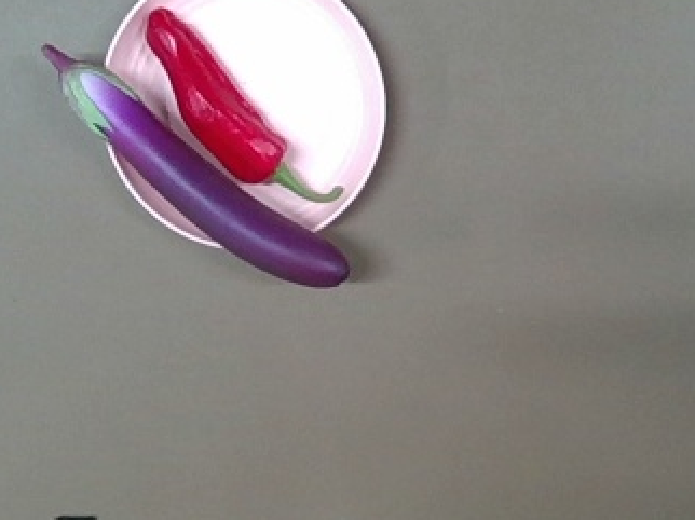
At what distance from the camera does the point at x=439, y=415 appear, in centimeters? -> 63.2 centimeters
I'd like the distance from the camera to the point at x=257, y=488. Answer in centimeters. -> 65.6 centimeters
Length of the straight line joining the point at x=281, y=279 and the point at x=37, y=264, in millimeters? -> 200 millimeters
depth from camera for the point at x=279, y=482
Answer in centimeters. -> 65.3 centimeters
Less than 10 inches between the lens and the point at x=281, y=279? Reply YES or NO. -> NO
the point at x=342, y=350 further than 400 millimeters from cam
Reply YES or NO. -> YES
